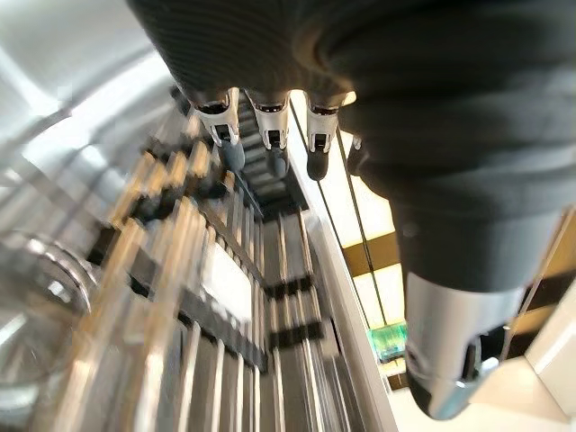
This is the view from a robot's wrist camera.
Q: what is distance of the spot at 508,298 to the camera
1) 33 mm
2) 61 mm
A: 2) 61 mm
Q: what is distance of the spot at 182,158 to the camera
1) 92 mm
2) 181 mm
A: 2) 181 mm
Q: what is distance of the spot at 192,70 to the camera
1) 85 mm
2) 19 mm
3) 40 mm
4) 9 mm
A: 1) 85 mm
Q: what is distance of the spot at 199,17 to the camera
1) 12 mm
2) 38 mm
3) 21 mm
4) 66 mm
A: 4) 66 mm
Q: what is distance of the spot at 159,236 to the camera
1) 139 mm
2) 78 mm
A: 1) 139 mm
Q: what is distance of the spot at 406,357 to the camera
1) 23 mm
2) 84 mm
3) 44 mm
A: 2) 84 mm
